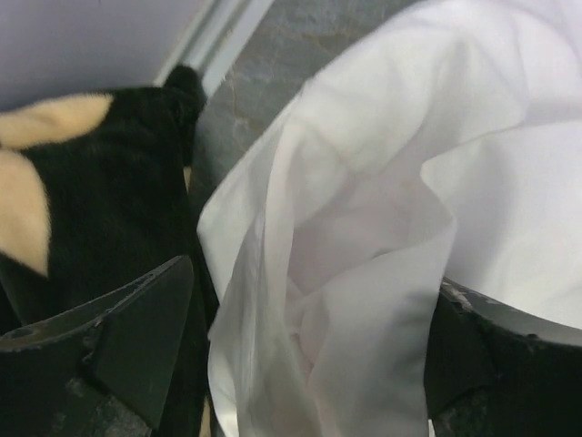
Along the gripper's pointing direction, the plain white garment seen at column 461, row 155 lies ahead of the fingertips by 5.1 centimeters.
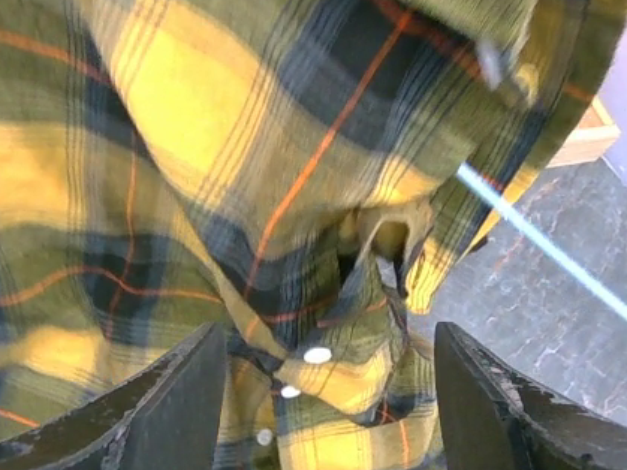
Along the gripper's pointing direction, the fabric seen at column 142, row 123 lies ahead of the fingertips by 8.1 centimeters.
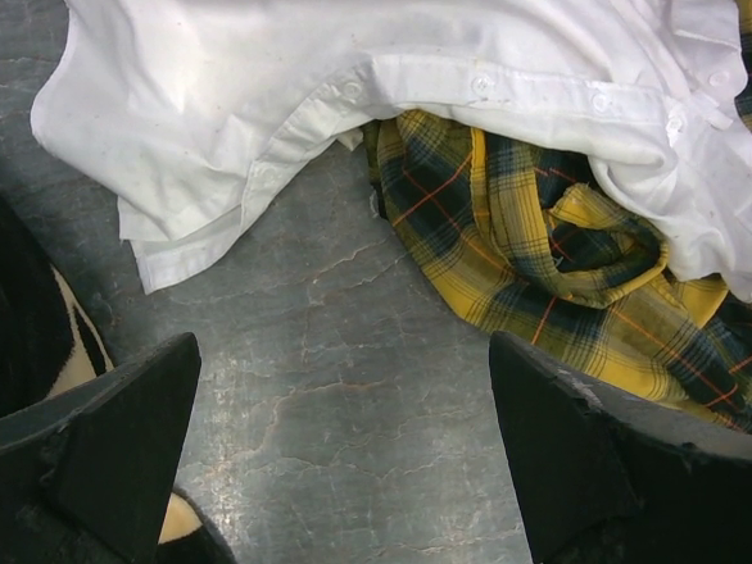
Along the gripper's pointing direction, the white garment seen at column 200, row 86 lies ahead of the fingertips by 25.8 centimeters.
